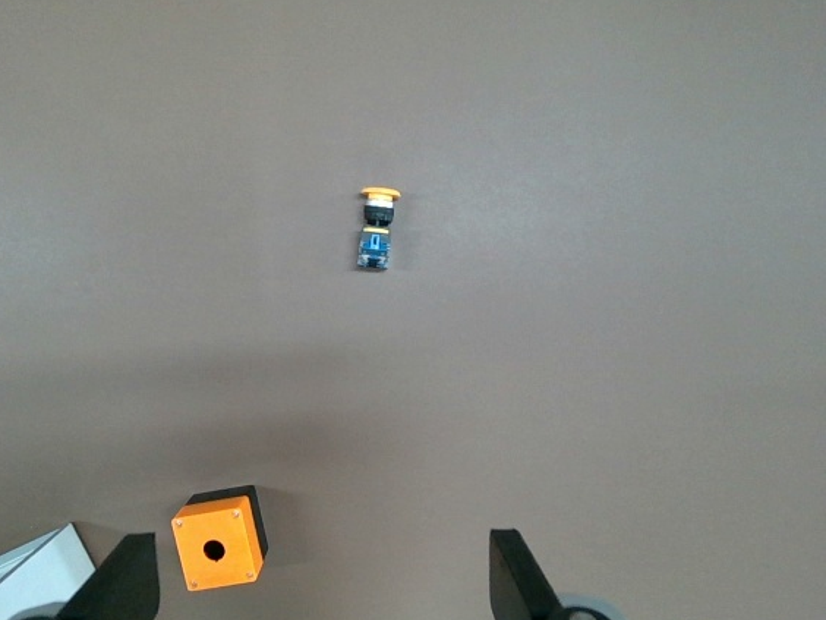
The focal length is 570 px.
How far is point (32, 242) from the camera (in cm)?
58.8
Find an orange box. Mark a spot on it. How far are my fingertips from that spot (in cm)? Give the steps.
Where the fingertips would meet: pixel (323, 541), depth ≈ 16.4 cm
Orange box: pixel (218, 531), depth ≈ 55.3 cm
Ahead = object depth - fingertip depth = 55.3 - 16.4 = 38.9 cm
Right of the fingertips ≈ -12.8 cm
Down from the fingertips ≈ 13.2 cm
Straight-line distance = √(ahead² + right² + down²) = √(38.9² + (-12.8)² + 13.2²) = 43.0 cm
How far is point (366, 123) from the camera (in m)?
0.56
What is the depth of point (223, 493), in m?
0.60
